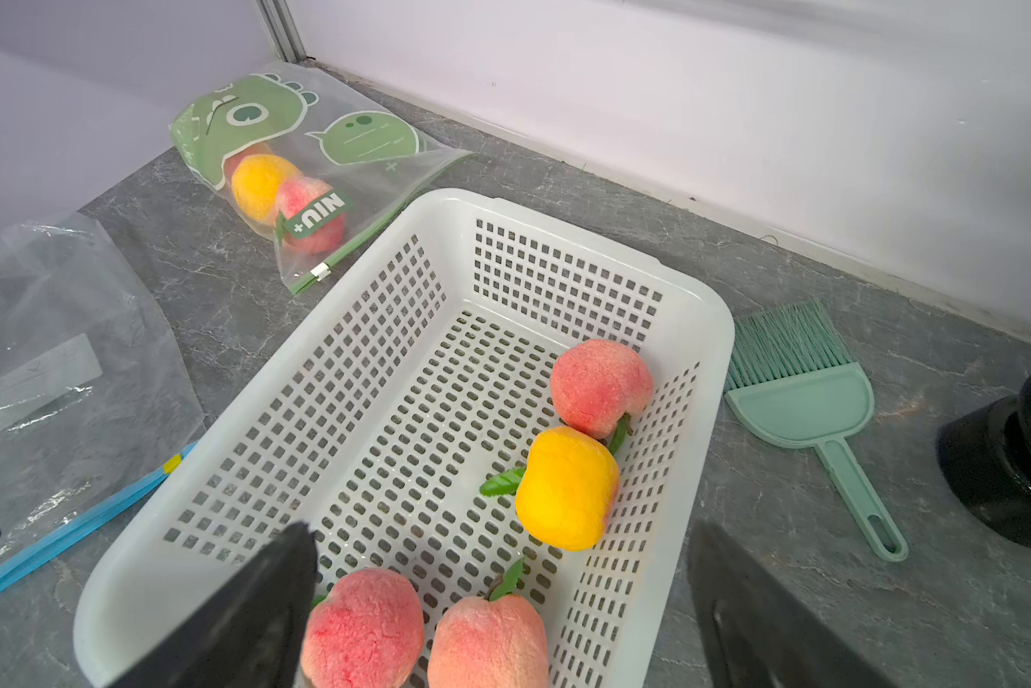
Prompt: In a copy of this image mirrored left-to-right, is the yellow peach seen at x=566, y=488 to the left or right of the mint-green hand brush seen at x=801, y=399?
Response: right

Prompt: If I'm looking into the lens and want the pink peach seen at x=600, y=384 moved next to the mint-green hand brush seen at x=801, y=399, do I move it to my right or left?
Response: left

